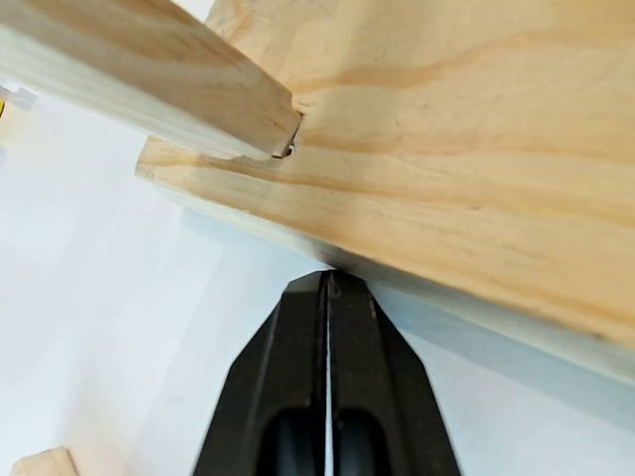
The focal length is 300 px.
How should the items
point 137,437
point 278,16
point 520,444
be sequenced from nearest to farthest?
1. point 520,444
2. point 278,16
3. point 137,437

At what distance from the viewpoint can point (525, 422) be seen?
2.90 inches

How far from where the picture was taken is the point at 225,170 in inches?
3.94

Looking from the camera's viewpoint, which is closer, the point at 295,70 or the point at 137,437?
the point at 295,70

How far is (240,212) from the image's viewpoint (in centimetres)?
9.0

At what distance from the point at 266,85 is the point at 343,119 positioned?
21mm

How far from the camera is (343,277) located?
0.088m

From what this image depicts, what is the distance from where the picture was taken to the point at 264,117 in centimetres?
7.5

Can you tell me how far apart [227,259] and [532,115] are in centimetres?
12.1

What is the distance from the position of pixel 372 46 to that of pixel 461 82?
0.091 ft

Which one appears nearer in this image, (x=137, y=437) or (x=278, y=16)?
(x=278, y=16)

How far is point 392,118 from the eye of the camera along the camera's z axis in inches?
2.69

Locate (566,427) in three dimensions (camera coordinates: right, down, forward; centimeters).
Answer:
(5.7, 4.0, 7.0)

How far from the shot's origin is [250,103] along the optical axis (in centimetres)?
7.1

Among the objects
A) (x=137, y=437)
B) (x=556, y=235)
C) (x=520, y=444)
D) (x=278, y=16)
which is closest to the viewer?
(x=556, y=235)

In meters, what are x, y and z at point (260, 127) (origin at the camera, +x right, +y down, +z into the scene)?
(-0.016, -0.033, 0.074)

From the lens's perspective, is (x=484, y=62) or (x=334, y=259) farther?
(x=334, y=259)

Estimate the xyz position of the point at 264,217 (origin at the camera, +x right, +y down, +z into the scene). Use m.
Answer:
(-0.016, -0.011, 0.082)

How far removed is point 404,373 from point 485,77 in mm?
62

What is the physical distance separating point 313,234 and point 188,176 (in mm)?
69

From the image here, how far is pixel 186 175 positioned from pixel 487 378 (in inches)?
4.71

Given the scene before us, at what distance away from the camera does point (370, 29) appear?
7.8 cm

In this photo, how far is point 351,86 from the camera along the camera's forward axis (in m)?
0.076
